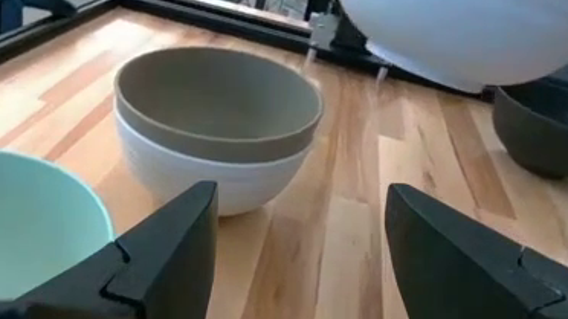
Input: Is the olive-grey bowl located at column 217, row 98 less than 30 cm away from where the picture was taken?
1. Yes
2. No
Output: 2.
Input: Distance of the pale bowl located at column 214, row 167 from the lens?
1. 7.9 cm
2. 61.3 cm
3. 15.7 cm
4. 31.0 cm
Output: 4.
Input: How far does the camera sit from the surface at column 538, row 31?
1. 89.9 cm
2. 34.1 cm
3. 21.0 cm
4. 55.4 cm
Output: 3.
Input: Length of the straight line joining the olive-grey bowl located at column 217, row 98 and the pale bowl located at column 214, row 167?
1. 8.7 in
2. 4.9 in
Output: 2.
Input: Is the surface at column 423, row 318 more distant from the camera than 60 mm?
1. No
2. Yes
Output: 2.
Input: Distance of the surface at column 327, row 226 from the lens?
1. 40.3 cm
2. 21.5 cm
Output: 1.
